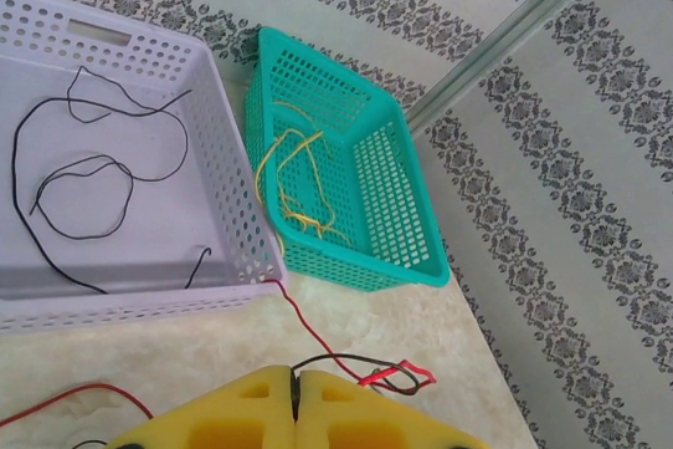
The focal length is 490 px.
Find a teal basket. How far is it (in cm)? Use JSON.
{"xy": [384, 245], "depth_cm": 67.7}
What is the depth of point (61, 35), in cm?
52.1
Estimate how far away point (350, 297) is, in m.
0.63
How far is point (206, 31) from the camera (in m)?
0.65
